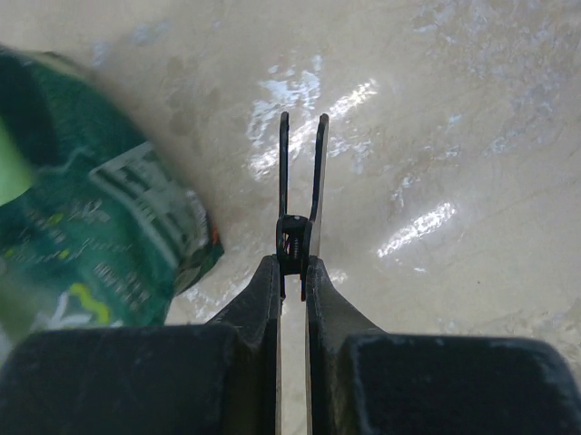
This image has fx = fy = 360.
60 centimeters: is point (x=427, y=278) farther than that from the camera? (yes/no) no
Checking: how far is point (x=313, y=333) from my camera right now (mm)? 74 millimeters
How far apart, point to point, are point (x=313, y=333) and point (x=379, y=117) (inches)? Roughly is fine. 9 inches
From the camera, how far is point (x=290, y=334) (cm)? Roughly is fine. 30 centimeters
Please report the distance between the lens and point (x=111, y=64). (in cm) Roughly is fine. 27 centimeters
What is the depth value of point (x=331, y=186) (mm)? 274 millimeters
